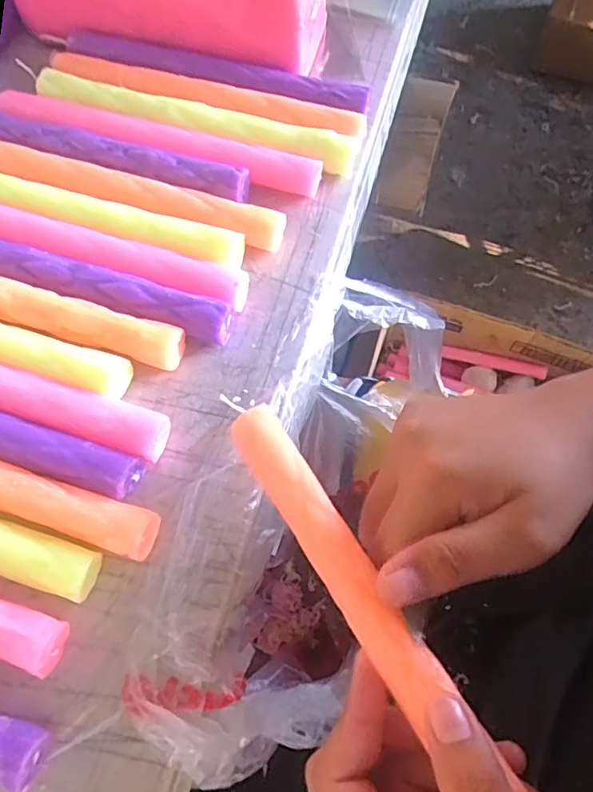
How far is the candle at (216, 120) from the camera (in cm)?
33.7
